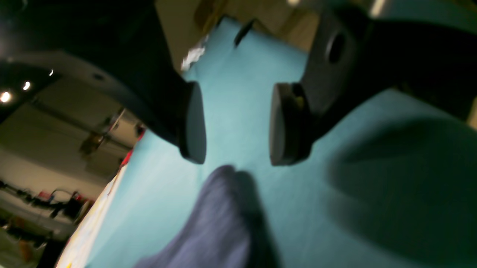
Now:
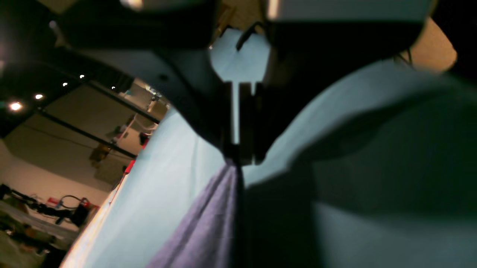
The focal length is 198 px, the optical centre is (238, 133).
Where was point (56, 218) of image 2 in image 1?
[50, 212]
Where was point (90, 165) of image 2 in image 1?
[80, 157]
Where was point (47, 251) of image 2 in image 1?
[45, 244]
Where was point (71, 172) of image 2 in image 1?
[61, 164]
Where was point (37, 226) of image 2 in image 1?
[32, 220]
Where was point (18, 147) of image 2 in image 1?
[7, 140]
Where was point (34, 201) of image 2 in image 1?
[27, 195]
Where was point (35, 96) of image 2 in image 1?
[23, 86]
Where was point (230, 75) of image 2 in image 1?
[227, 73]
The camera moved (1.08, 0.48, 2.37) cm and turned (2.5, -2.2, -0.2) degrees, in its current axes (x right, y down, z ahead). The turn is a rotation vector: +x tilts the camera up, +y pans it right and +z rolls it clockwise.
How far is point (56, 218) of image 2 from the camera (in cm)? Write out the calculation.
Same point in image 1: (50, 212)
Lens distortion: small
Corrected for the turn = (50, 212) rotated by (-2.5, 2.2, 0.2) degrees = (60, 219)
Parallax in x = 60 - 56 = 4 px, too small to triangulate
Estimated depth ≈ 135.6 cm
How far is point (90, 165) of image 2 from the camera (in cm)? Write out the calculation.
Same point in image 1: (80, 157)
Lens distortion: small
Corrected for the turn = (80, 157) rotated by (-2.5, 2.2, 0.2) degrees = (91, 164)
Parallax in x = 91 - 90 = 1 px, too small to triangulate
Estimated depth ≈ 351.1 cm
